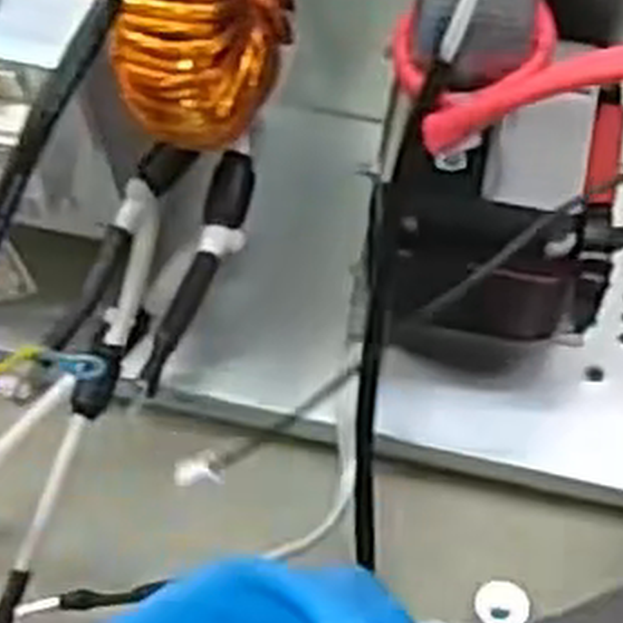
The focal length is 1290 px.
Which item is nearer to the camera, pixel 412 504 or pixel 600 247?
pixel 600 247

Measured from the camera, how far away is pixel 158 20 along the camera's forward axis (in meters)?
0.38

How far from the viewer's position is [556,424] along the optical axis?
566mm

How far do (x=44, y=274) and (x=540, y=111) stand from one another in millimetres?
205

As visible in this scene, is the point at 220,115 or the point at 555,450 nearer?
the point at 220,115

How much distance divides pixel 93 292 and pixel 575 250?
0.17 meters

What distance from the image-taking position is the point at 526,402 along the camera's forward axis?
565mm

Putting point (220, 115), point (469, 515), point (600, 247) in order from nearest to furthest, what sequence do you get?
1. point (220, 115)
2. point (600, 247)
3. point (469, 515)

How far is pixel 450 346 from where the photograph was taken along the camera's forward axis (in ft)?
1.83

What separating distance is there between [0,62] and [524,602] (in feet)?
0.93

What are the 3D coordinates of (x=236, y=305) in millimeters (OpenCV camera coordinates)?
(-41, -3, 708)

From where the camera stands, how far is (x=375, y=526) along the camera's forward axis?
51.4 cm

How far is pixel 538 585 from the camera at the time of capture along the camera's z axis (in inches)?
20.16

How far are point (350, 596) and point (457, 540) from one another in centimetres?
12.4

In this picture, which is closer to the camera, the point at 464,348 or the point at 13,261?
the point at 13,261

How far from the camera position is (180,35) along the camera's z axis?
38.0cm

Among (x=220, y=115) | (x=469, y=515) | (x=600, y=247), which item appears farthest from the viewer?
(x=469, y=515)

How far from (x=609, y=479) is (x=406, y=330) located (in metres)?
0.11

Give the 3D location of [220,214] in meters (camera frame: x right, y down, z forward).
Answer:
(-0.032, -0.033, 0.444)

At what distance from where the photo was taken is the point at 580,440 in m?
0.57

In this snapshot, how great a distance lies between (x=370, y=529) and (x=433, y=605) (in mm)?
43

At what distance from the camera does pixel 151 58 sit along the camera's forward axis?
1.262 feet

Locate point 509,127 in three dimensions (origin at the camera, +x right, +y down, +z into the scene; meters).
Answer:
(0.077, -0.071, 0.505)
